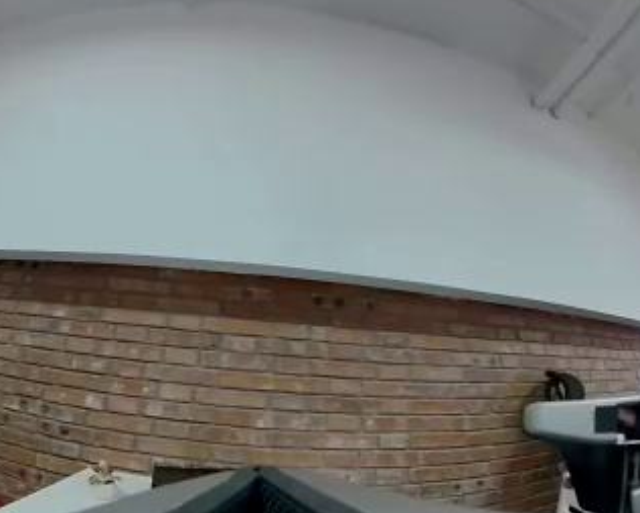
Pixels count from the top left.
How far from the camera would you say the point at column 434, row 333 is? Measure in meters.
Its depth is about 1.119 m.
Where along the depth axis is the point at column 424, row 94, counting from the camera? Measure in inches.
58.7 in or so.
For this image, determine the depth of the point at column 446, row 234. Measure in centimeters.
It's 114.3 cm away.
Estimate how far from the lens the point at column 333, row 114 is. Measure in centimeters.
Somewhere near 125.6 cm.
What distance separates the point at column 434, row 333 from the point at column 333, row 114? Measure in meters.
They're about 0.945 m apart.
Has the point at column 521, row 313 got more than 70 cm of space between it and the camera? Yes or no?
yes
